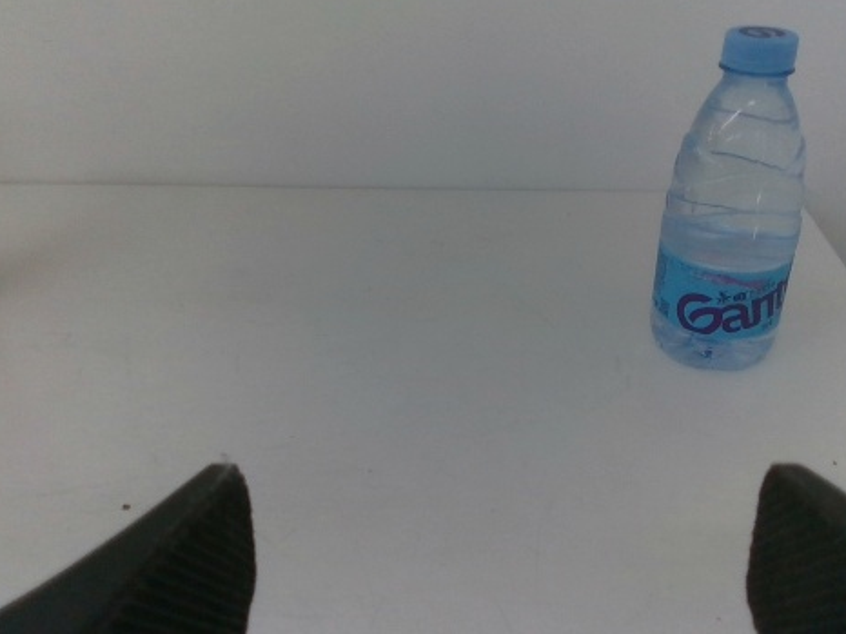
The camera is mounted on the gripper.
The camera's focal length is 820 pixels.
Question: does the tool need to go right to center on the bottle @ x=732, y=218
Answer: yes

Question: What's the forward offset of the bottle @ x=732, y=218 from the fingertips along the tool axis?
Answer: roughly 28.2 centimeters

